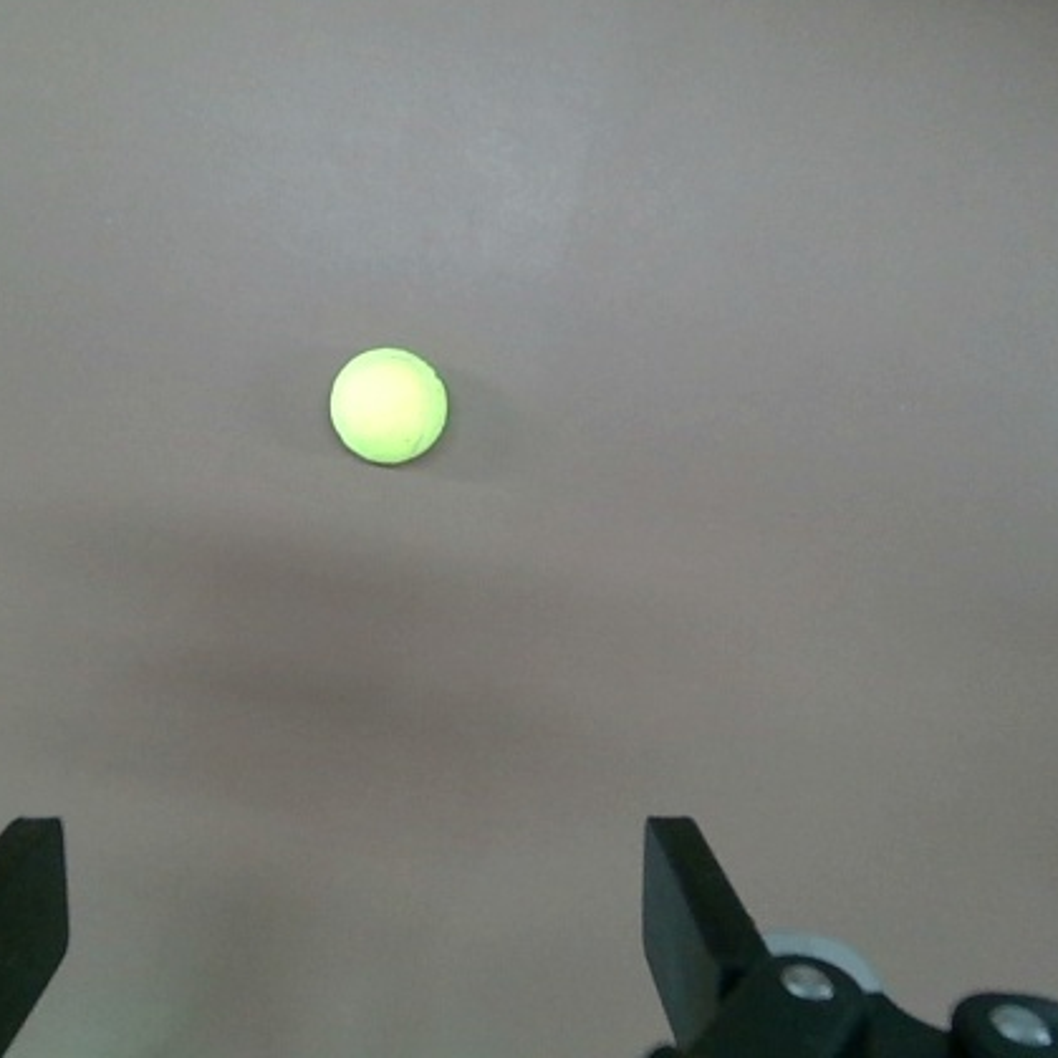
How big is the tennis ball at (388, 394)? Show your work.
Actual span ≈ 6.6 cm
Endpoints: (388, 349), (388, 463)
Span in pixels = 463 - 349 = 114 px
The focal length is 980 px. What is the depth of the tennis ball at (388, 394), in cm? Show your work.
Distance = focal length · actual span / span in pixels = 980 · 6.6 / 114 = 56.7 cm
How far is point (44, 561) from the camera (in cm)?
60.5
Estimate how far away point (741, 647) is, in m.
0.607
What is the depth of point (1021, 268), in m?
0.573
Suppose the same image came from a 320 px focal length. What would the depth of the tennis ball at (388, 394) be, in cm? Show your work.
Distance = focal length · actual span / span in pixels = 320 · 6.6 / 114 = 18.5 cm
